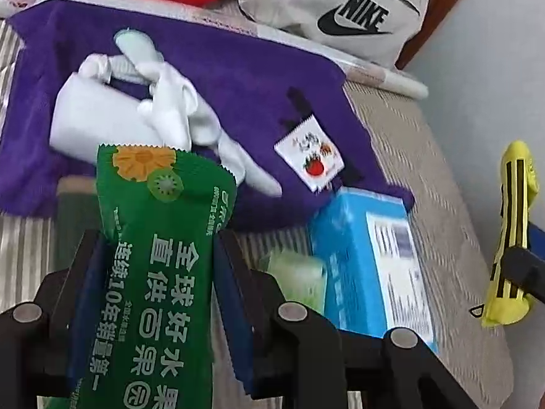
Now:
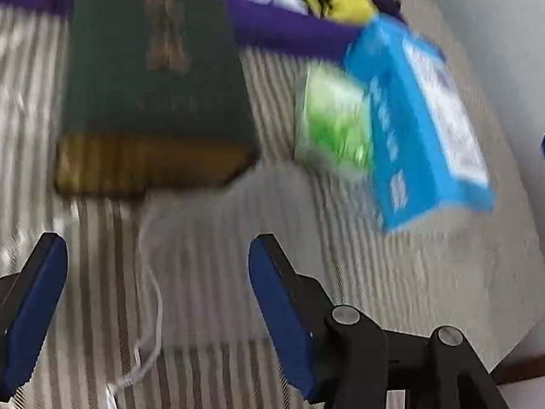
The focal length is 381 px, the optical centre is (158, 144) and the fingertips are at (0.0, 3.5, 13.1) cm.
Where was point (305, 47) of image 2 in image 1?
[272, 224]
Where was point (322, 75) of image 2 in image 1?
[284, 258]
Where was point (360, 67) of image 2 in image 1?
[323, 237]
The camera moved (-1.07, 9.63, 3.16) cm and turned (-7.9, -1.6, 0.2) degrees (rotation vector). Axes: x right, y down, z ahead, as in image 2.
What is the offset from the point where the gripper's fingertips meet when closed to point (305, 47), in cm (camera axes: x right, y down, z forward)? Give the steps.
Match in image 1: (272, 224)
Lens distortion: too large to triangulate
Estimated depth: about 26.8 cm
Right of the camera: about 11.2 cm
Down from the camera: about -7.4 cm
Offset = (right, down, depth) - fingertips = (11.2, -7.4, 26.8) - (0.0, 3.5, 13.1) = (11.2, -10.9, 13.7) cm
Between the fingers? no
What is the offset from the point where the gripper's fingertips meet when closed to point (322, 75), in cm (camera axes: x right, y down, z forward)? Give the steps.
Match in image 1: (284, 258)
Lens distortion: too large to triangulate
Estimated depth: about 24.0 cm
Right of the camera: about 11.2 cm
Down from the camera: about -4.7 cm
Offset = (right, down, depth) - fingertips = (11.2, -4.7, 24.0) - (0.0, 3.5, 13.1) = (11.2, -8.2, 10.9) cm
Between the fingers? no
